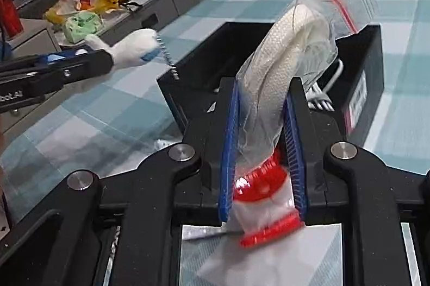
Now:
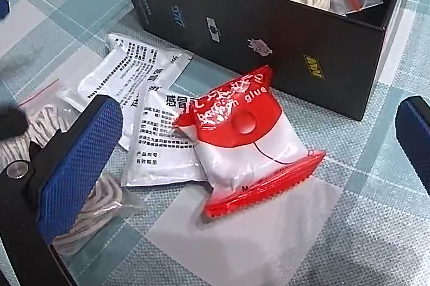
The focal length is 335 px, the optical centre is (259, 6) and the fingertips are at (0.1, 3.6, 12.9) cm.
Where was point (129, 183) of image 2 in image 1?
[187, 236]
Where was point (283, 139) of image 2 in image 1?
[288, 194]
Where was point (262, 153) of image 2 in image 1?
[276, 203]
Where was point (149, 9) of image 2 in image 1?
[188, 121]
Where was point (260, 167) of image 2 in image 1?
[275, 213]
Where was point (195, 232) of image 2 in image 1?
[233, 265]
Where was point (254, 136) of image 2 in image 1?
[269, 193]
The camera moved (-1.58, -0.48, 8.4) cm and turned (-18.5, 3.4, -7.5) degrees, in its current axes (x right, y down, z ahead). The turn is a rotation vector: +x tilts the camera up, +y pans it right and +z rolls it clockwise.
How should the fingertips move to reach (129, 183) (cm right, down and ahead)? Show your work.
Same point in image 1: (187, 236)
Lens distortion: too large to triangulate
Estimated depth ~ 14.4 cm
Right of the camera ~ -6.7 cm
Down from the camera ~ 9.0 cm
Offset = (right, down, depth) - fingertips = (-6.7, 9.0, 14.4) - (0.1, 3.6, 12.9) = (-6.8, 5.4, 1.5) cm
Between the fingers? no
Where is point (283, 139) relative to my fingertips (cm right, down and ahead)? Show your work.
Same point in image 1: (288, 194)
Lens distortion: too large to triangulate
Estimated depth ~ 14.7 cm
Right of the camera ~ 1.1 cm
Down from the camera ~ 6.2 cm
Offset = (right, down, depth) - fingertips = (1.1, 6.2, 14.7) - (0.1, 3.6, 12.9) = (1.0, 2.6, 1.8) cm
Between the fingers? no
